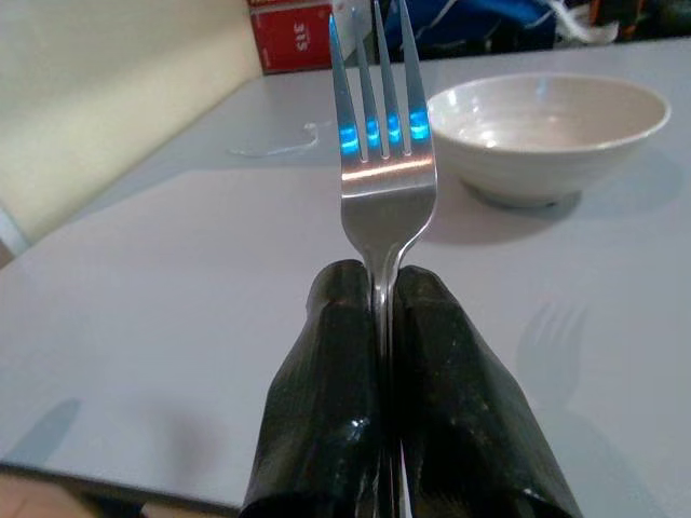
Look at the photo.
Of the bowl at (551, 125) and the silver fork at (383, 161), which has the smaller depth? Reply in plain English.
the silver fork
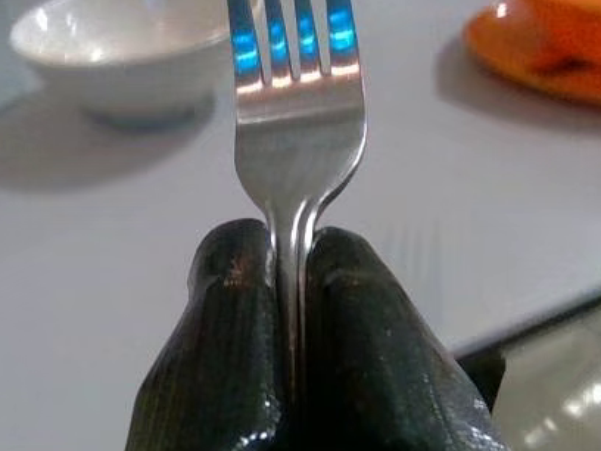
Of the surface at (495, 33) and the fork at (301, 137), which has the smaller depth? Reply in plain English.
the fork at (301, 137)
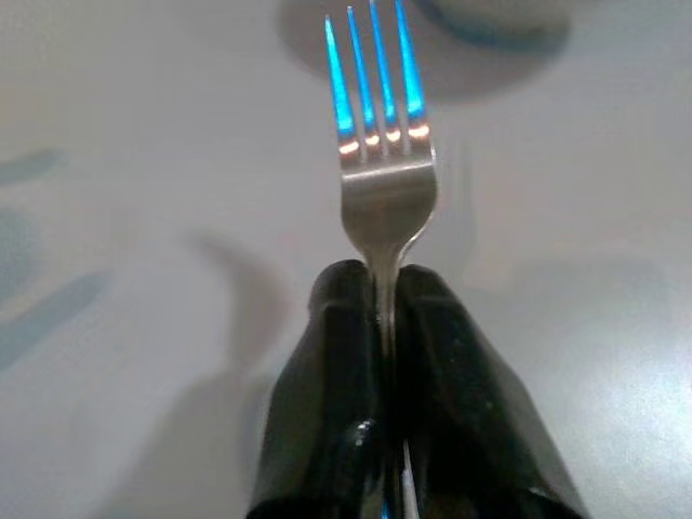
Of the fork at (381, 163) and the surface at (417, 297), which has the smaller depth? Reply in plain English.
the surface at (417, 297)
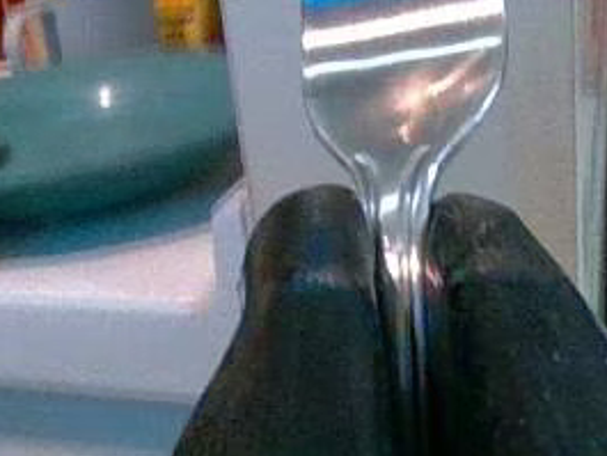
Of the surface at (553, 56) and the surface at (397, 207), which has the smaller depth? Reply in plain English.
the surface at (397, 207)
